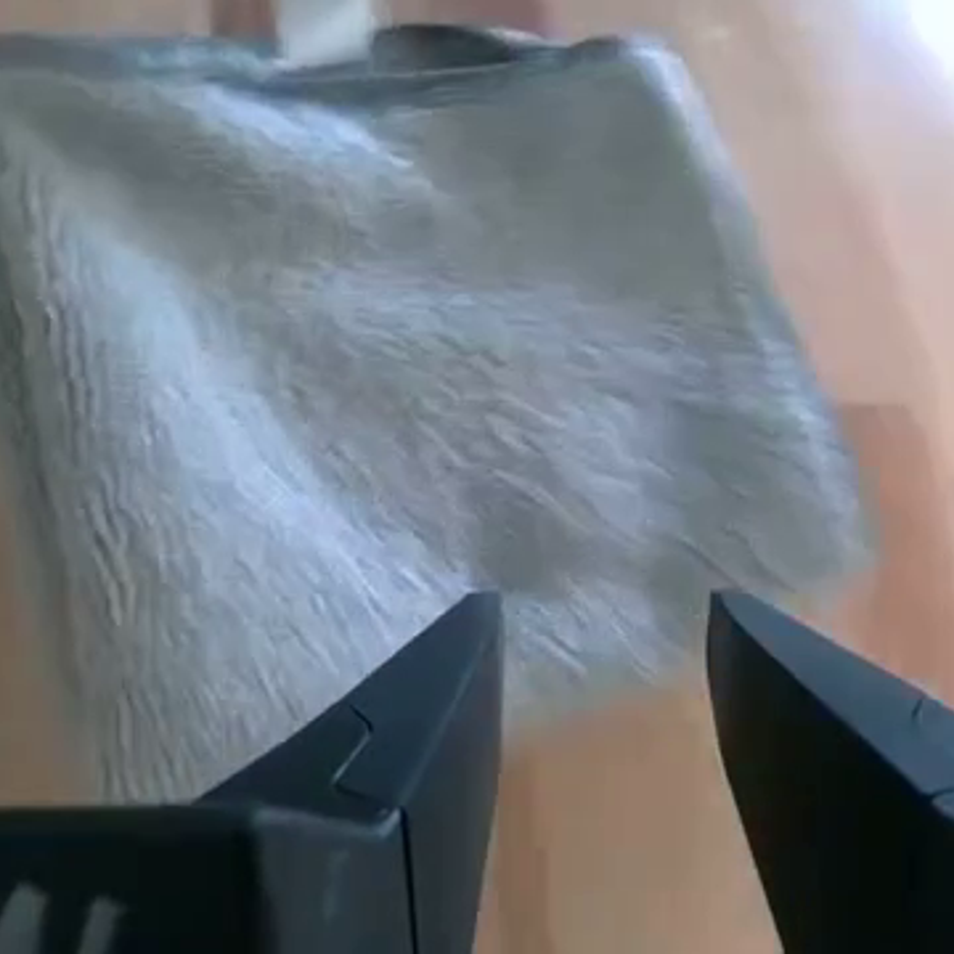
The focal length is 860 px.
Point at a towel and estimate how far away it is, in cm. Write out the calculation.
Pixel: (388, 367)
Opposite edges: (1, 454), (754, 236)
Apparent span = √((754 - 1)² + (454 - 236)²) = 784 px
Physical span ≈ 18.2 cm
Distance from the camera = focal length × physical span / apparent span = 860 × 18.2 / 784 = 20.0 cm
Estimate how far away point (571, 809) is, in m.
0.16
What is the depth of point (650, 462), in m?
0.19
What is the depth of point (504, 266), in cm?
20.2
